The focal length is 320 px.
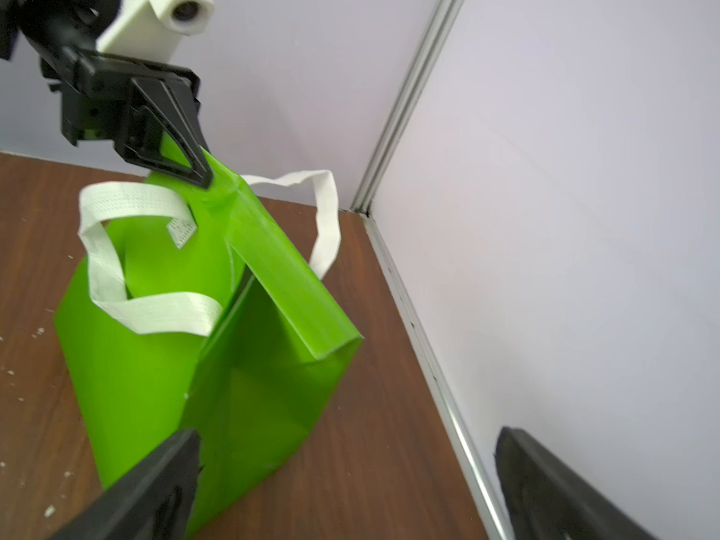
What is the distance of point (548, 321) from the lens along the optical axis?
0.374 metres

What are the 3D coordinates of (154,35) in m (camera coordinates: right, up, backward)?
(-0.151, 0.160, -0.219)

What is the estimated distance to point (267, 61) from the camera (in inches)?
20.92

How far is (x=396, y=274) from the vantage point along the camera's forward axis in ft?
2.037

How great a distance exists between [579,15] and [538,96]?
76 millimetres

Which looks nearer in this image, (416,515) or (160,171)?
(160,171)

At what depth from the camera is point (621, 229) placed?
0.321 meters

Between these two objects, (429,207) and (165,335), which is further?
(429,207)

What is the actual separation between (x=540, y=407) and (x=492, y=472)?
0.351 m

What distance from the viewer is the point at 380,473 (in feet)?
1.274

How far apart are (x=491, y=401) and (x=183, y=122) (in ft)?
1.442

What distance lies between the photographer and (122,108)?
0.228m

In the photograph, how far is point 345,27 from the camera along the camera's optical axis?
0.540 meters

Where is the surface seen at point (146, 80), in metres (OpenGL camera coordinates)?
(-0.158, 0.130, -0.221)

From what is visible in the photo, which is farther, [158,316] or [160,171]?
[160,171]

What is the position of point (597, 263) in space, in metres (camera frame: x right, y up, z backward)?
(0.230, 0.006, -0.337)

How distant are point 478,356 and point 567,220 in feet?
0.618

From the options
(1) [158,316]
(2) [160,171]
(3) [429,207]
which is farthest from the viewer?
(3) [429,207]

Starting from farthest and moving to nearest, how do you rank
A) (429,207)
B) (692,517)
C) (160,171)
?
(429,207) > (692,517) > (160,171)

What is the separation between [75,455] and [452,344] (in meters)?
0.453

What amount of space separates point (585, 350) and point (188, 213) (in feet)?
1.259

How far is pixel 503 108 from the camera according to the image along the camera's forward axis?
1.447 feet

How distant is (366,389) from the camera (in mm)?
460
